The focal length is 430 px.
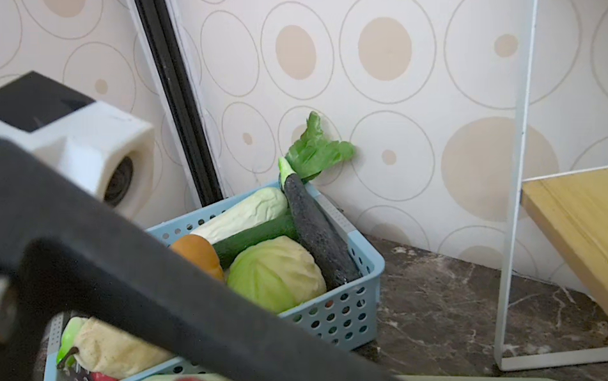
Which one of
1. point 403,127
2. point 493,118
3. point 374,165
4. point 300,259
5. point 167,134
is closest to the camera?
point 300,259

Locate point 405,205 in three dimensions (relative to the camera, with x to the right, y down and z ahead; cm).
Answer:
(11.7, 1.9, 52.3)

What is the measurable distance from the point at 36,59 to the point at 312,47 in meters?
0.329

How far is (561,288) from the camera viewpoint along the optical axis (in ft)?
1.416

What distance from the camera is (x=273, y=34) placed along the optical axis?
52.6 cm

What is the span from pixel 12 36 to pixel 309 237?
0.400m

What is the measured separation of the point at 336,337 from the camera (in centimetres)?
38.2

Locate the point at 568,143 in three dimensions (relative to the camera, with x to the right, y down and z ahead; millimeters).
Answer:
(227, -35, 401)

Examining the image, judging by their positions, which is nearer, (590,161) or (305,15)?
(590,161)

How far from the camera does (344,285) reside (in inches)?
14.01

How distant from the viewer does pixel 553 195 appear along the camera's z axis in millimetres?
279

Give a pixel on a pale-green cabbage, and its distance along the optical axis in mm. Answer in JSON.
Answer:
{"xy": [275, 273], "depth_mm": 351}

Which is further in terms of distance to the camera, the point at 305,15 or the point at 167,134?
the point at 167,134

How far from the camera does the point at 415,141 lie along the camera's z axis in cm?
48.3

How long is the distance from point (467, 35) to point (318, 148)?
0.591 ft

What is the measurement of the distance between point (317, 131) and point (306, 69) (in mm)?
70

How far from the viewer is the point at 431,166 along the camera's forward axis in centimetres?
48.5

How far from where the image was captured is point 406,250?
511mm
